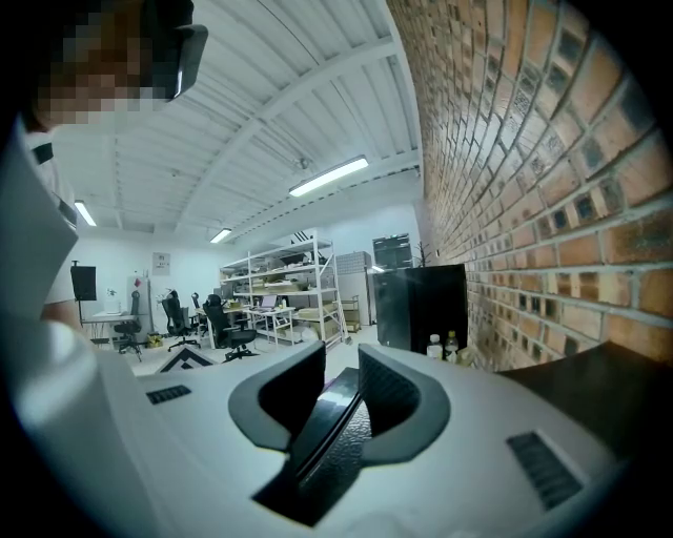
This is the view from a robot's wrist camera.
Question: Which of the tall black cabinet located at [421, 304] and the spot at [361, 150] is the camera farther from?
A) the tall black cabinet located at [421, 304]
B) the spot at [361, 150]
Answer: B

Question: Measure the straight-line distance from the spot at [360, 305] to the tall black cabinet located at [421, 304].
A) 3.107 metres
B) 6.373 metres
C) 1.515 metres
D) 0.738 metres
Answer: A

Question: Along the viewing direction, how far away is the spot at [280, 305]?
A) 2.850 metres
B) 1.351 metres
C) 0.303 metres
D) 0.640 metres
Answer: A

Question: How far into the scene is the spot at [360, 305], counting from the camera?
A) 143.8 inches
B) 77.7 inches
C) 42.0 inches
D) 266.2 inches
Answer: A

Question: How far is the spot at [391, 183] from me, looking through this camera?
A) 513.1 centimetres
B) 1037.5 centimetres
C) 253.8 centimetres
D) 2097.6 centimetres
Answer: C

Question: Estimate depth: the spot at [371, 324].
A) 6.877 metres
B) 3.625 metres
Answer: B

